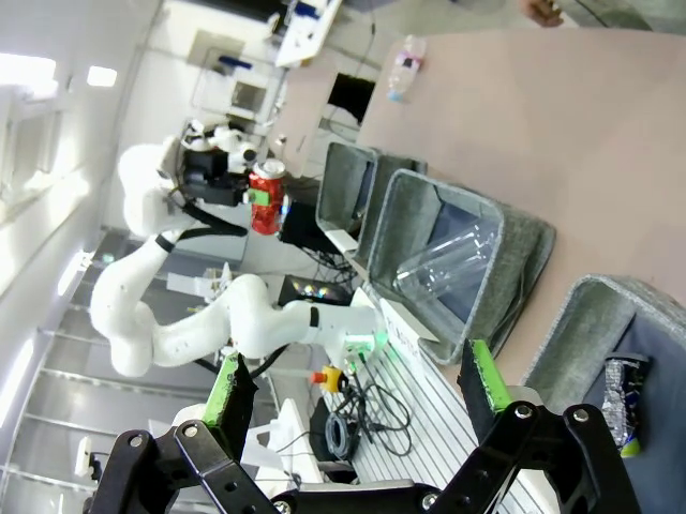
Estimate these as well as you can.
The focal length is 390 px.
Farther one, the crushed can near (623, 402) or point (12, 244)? point (12, 244)
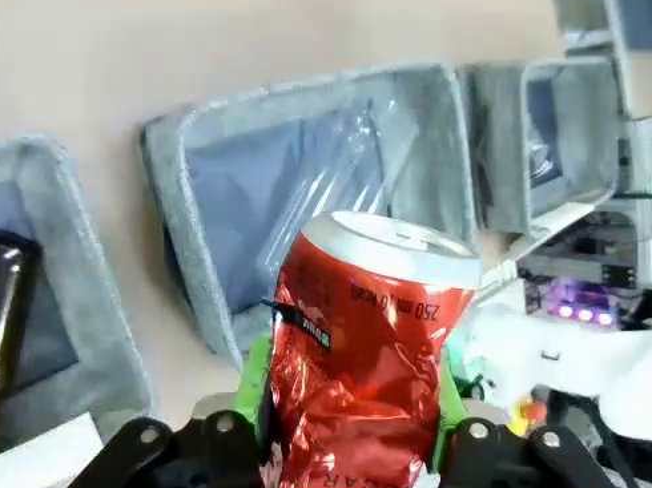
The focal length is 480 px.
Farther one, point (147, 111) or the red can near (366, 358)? point (147, 111)
